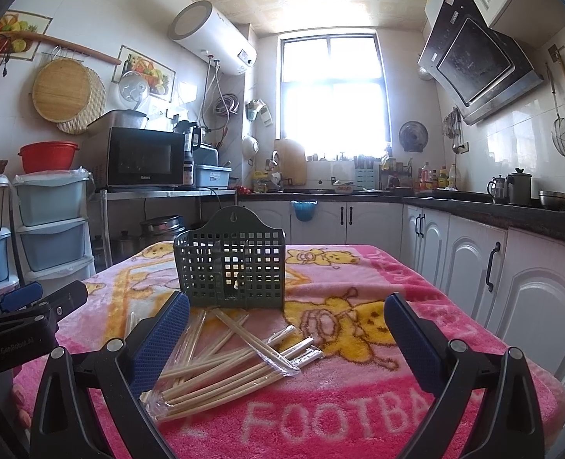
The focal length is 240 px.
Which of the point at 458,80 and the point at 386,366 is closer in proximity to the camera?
the point at 386,366

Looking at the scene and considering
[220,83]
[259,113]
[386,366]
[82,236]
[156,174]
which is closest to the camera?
[386,366]

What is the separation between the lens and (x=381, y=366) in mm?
213

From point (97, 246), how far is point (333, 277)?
1089mm

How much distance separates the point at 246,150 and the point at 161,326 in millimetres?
2202

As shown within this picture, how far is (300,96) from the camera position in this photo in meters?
2.269

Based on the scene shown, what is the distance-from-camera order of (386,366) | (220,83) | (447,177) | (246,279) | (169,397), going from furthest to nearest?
1. (220,83)
2. (447,177)
3. (246,279)
4. (386,366)
5. (169,397)

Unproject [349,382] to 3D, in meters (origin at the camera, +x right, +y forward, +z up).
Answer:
(0.066, 0.197, -0.154)

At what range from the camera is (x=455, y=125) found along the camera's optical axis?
1457mm

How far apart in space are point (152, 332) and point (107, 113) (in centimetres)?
116.7

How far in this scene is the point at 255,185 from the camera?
228.5cm

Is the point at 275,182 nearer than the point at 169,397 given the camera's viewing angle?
No

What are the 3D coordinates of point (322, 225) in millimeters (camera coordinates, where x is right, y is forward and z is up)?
(284, 1697, 31)

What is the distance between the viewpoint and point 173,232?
1169 millimetres

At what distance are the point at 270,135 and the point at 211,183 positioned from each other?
3.292 feet

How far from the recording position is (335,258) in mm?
649

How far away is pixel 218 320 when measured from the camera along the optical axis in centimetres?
33.0

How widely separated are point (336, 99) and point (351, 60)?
0.567 meters

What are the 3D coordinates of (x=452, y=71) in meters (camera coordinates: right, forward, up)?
(1.068, 0.963, 1.005)

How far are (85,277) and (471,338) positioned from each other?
1.135m

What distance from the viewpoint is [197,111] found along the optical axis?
1805 mm

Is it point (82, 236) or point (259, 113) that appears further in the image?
point (259, 113)

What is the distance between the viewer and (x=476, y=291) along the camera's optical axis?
48.7cm
